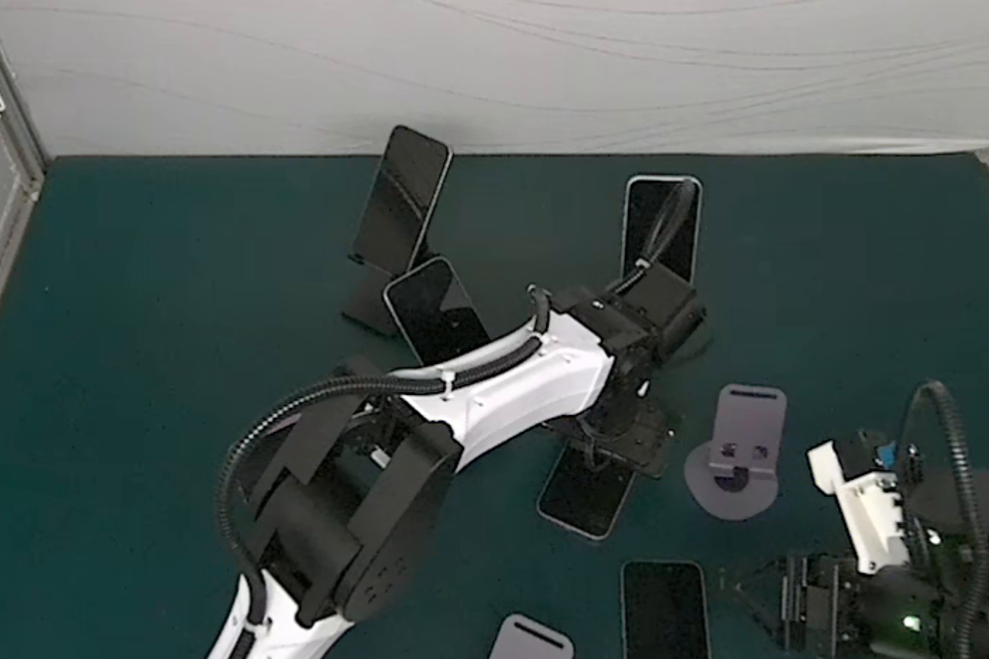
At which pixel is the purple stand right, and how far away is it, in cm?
(735, 474), 91.8 cm
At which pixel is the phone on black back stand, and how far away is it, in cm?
(401, 184), 138.7 cm
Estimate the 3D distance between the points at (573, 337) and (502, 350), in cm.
7.0
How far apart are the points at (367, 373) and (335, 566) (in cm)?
11.1
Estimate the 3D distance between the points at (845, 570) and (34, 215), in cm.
97.7
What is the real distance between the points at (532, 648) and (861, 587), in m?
0.255
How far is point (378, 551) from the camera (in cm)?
56.7
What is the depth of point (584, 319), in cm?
74.2
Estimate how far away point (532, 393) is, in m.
0.662
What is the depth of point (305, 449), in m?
0.599
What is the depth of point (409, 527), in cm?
56.2
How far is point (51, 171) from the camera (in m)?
1.251
